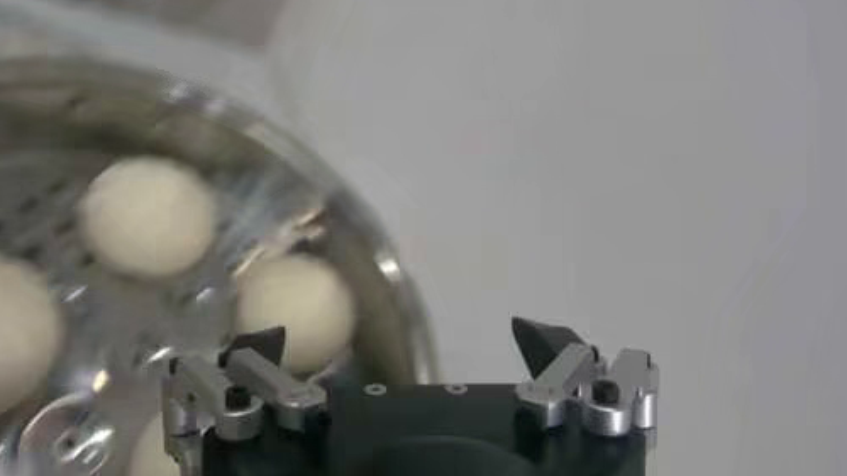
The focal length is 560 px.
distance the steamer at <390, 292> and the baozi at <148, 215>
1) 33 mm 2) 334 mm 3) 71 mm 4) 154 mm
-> 4)
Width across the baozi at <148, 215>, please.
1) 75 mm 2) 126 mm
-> 1)
